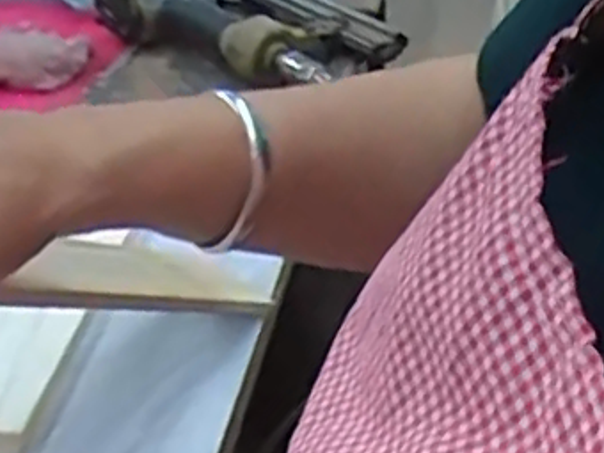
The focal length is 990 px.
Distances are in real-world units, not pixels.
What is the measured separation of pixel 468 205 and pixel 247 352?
32.7cm

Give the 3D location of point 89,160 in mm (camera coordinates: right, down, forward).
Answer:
(-68, -21, 322)

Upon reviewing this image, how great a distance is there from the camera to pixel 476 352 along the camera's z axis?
0.212m

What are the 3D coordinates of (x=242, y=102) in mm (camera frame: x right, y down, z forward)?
(-23, -48, 385)

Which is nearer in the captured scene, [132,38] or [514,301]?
[514,301]

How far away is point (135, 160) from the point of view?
333mm

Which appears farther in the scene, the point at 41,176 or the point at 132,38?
the point at 132,38

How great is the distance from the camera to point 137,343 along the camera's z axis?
548 mm

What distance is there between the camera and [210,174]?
1.158 ft

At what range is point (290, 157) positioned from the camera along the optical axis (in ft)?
1.218

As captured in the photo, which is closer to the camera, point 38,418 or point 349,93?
point 349,93

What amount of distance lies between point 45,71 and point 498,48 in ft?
1.619

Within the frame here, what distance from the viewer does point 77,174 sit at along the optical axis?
1.045 feet

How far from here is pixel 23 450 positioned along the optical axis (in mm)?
488

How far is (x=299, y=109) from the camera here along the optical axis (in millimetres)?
391

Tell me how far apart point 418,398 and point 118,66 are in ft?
2.178

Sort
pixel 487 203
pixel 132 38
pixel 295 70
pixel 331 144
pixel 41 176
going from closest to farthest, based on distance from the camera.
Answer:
pixel 487 203 < pixel 41 176 < pixel 331 144 < pixel 295 70 < pixel 132 38

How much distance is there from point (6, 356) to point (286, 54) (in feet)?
1.167

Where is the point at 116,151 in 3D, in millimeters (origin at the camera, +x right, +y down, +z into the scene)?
(-61, -25, 329)

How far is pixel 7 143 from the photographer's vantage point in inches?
12.21

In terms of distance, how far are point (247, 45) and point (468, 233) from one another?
0.578 m

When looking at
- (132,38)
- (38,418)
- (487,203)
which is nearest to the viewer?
(487,203)

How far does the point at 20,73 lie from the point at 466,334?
66.1cm
